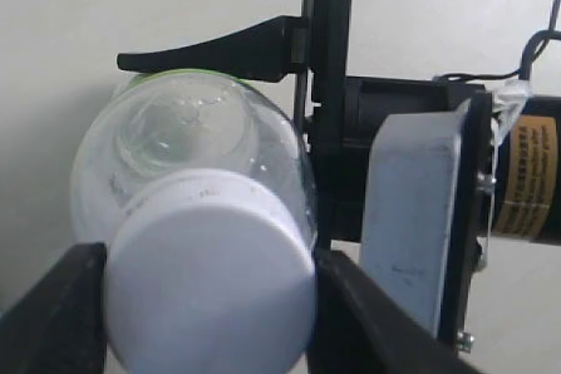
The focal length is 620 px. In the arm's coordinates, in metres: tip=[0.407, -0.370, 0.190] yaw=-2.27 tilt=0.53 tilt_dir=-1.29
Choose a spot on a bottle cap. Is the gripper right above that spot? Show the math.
Bottle cap: at (210, 289)
Where the gripper would land: (83, 220)
Error right in the image ≈ -0.007 m, after correcting for the viewing angle (in raw pixels, the point is right of the landing spot)
Error up in the image ≈ 0.004 m
Image right, in the arm's axes = (cos(yaw), sin(yaw)) = (cos(-2.27), sin(-2.27)) = (-0.644, -0.765)
Image up, in the arm's axes = (-sin(yaw), cos(yaw)) = (0.765, -0.644)
Move = error right × image right + error up × image up = -0.007 × (-0.644, -0.765) + 0.004 × (0.765, -0.644) = (0.008, 0.003) m
Target = tip + move = (0.407, -0.370) + (0.008, 0.003) = (0.415, -0.367) m
Distance to move = √(0.008² + 0.003²) = 0.009 m
Lined up (within 0.02 m)? 0.009 < 0.02, so yes
